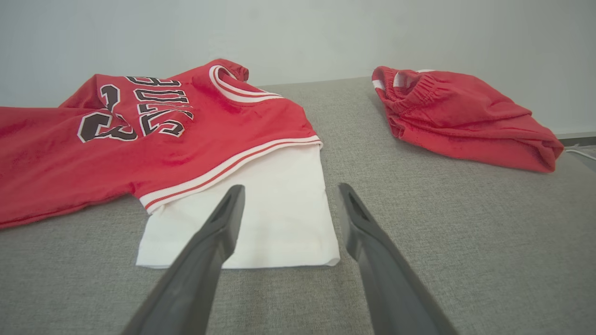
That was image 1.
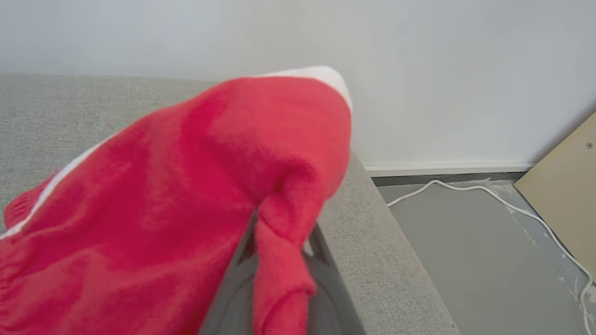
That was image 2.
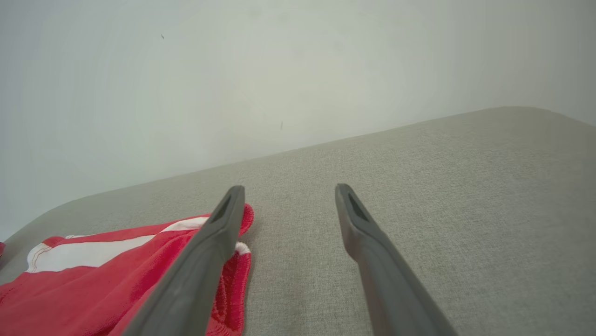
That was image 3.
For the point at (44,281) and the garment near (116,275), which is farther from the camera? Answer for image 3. the point at (44,281)
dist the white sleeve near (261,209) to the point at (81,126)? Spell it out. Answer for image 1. twenty-five centimetres
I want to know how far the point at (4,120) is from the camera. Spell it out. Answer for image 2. eighteen centimetres
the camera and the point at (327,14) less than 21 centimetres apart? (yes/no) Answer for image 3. no
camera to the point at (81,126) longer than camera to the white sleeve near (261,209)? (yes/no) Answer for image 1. yes
